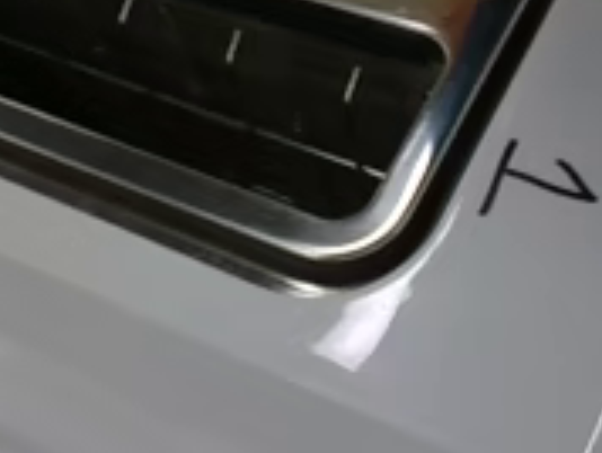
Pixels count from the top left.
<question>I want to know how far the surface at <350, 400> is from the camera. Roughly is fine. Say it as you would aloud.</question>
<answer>one hundred forty-five millimetres</answer>
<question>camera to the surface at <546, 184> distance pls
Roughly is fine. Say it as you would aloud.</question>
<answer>one hundred fifty-four millimetres</answer>
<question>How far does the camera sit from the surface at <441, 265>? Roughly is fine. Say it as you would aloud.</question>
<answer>one hundred fifty-one millimetres</answer>
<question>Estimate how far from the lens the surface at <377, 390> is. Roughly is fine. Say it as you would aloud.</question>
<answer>one hundred forty-four millimetres</answer>
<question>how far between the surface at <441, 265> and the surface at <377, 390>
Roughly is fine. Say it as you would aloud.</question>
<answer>twenty-one millimetres</answer>
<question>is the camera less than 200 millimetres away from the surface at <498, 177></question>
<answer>yep</answer>
